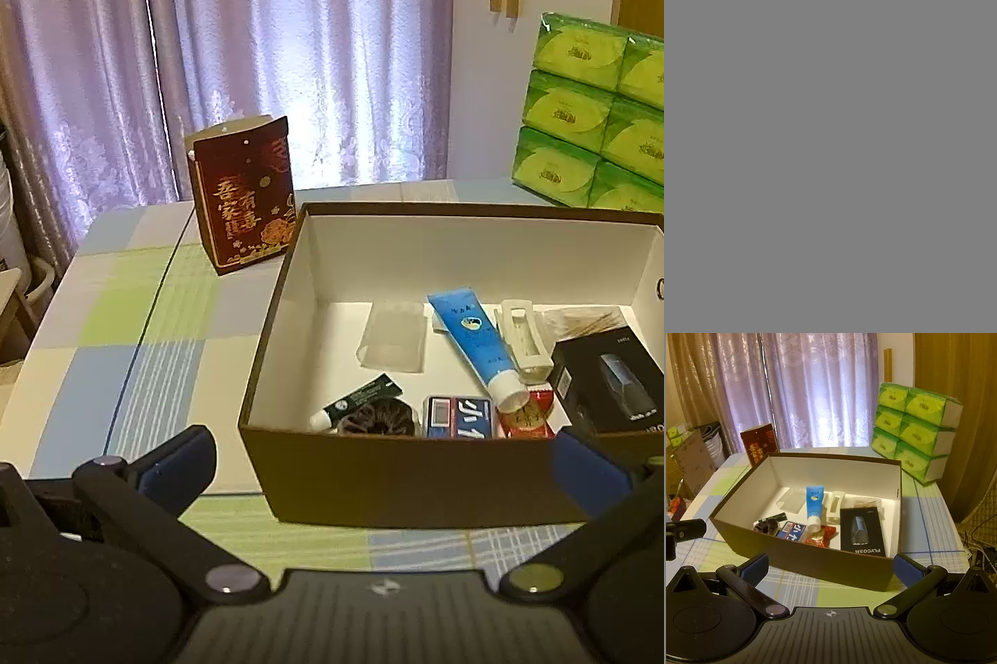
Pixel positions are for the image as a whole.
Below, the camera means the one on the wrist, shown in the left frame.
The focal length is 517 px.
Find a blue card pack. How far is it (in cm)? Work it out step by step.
Pixel: (458, 416)
Opposite edges: (425, 417), (492, 418)
Size in the image = √((492 - 425)² + (418 - 417)²) = 67 px
True size ≈ 5.1 cm
Distance = focal length · true size / size in the image = 517 · 5.1 / 67 = 39.4 cm
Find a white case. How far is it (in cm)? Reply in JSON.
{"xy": [523, 339], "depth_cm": 45.5}
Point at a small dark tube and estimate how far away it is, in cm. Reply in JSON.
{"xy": [360, 398], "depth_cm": 41.8}
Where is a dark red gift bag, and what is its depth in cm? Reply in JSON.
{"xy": [244, 201], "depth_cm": 50.9}
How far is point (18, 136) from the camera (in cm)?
119.0
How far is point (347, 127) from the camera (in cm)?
146.9
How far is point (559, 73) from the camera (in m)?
0.59
